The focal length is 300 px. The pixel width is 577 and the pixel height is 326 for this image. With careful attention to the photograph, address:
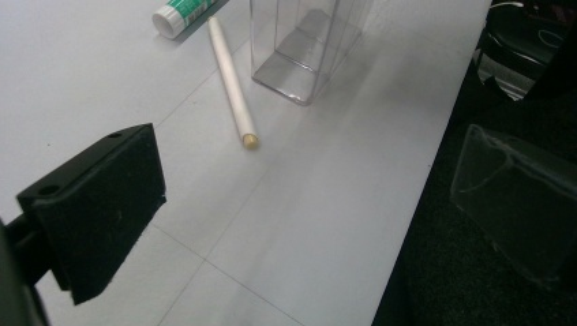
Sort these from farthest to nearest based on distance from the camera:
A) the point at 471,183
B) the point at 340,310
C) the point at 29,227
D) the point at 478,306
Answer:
the point at 478,306, the point at 340,310, the point at 471,183, the point at 29,227

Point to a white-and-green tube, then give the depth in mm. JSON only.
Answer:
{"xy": [183, 15], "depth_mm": 263}

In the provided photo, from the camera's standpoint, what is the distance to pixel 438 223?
0.776 feet

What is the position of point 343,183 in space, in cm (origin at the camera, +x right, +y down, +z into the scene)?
(4.1, 1.5, 22.0)

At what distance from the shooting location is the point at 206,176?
21.1 cm

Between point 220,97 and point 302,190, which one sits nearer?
point 302,190

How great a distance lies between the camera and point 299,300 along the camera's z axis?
0.18m

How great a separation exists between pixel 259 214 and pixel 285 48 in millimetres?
166

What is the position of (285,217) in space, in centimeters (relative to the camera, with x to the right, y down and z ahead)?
(-0.2, 3.7, 20.2)

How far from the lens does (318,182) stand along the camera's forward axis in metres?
0.22

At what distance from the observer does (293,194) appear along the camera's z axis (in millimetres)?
212

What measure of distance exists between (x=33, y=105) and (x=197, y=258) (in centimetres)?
17.9

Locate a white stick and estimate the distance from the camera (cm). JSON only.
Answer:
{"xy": [232, 85], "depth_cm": 24.3}

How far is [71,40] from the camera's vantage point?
10.26 inches

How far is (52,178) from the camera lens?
60mm

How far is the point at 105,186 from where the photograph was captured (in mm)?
64

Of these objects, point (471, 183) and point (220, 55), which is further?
point (220, 55)

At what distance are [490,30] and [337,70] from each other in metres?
0.65

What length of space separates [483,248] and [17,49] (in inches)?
16.23
